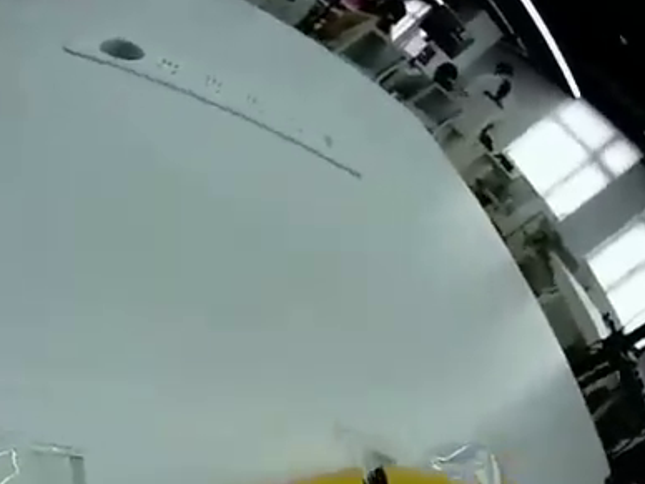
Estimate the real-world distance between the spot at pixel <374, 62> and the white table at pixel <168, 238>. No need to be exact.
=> I get 250 centimetres.
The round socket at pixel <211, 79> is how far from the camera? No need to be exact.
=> 28 centimetres.
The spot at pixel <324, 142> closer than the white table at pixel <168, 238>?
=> no
